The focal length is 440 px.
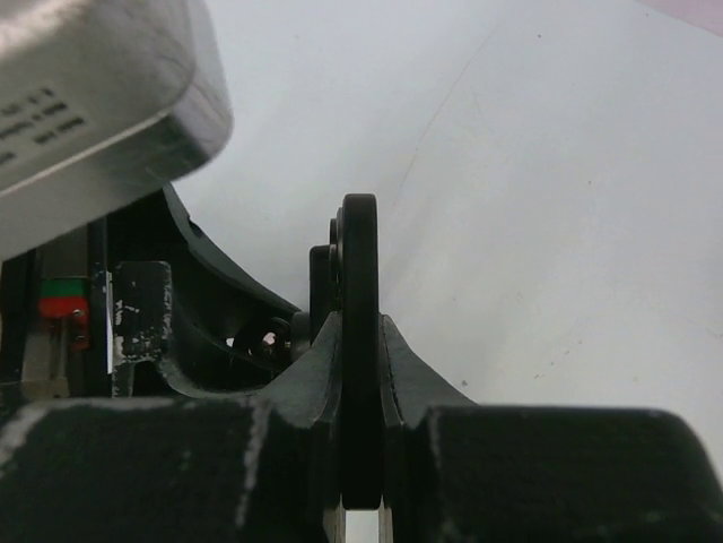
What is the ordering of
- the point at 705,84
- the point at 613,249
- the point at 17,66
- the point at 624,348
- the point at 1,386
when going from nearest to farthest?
the point at 17,66, the point at 1,386, the point at 624,348, the point at 613,249, the point at 705,84

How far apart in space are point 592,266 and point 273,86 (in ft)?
1.106

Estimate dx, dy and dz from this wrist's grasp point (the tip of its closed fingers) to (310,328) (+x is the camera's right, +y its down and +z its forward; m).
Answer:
(-0.022, 0.006, 0.036)

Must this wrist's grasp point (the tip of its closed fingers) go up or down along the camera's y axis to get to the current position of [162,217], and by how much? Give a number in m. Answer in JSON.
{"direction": "up", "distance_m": 0.034}

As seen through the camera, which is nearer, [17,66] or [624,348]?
[17,66]

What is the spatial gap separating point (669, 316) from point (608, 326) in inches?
2.04

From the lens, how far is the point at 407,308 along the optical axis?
357 mm

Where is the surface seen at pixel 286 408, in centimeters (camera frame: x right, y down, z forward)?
(-1.4, 2.3, 7.5)

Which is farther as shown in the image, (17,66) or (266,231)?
(266,231)

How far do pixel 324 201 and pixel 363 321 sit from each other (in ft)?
0.996

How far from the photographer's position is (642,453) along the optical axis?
0.032 m

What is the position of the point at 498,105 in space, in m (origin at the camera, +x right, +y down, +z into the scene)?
(0.127, -0.161, 0.421)

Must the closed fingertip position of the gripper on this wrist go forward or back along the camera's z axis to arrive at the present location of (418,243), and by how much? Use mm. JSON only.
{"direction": "forward", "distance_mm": 226}

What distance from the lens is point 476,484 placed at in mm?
32

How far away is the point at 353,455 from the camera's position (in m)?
0.091

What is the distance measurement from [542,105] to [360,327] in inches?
15.93

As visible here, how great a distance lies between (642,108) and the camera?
0.418m

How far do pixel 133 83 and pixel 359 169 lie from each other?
343mm

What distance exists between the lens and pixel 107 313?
0.114m

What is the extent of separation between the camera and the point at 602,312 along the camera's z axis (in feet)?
1.162

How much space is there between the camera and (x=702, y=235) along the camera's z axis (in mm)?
375

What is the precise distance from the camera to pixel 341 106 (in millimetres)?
422

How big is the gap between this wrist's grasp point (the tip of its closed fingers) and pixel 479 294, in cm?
23.0

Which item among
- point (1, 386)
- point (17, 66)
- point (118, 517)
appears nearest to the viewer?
point (118, 517)

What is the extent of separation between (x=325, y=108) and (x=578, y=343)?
0.306 metres

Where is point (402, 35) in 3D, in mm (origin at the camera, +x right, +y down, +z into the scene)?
(37, -245, 450)

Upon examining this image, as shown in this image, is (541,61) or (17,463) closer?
(17,463)
